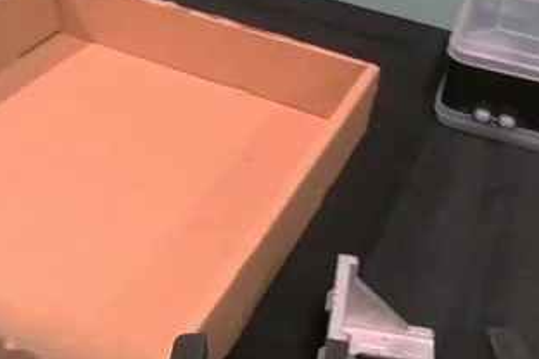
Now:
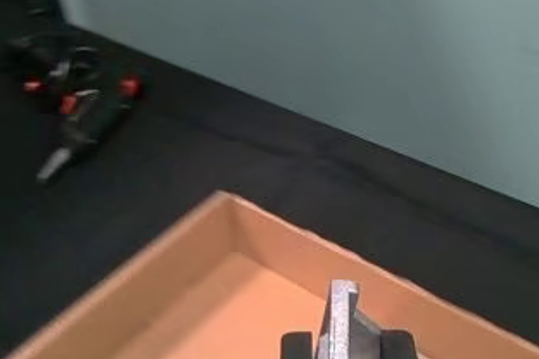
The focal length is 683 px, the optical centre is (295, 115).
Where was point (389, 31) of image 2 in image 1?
out of view
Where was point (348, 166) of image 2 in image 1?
out of view
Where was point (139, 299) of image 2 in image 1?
out of view
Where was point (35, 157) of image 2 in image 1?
out of view
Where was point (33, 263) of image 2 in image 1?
out of view
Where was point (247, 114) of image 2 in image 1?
out of view
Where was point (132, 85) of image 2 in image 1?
out of view
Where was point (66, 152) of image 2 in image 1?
out of view
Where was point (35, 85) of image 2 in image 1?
out of view
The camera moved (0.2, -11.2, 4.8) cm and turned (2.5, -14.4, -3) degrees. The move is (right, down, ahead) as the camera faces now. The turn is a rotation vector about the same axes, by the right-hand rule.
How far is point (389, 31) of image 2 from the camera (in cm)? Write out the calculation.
Match in image 1: out of view, so can't triangulate
Depth ≈ 75.0 cm
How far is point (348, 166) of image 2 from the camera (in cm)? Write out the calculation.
Match in image 1: out of view, so can't triangulate
Depth ≈ 43.7 cm
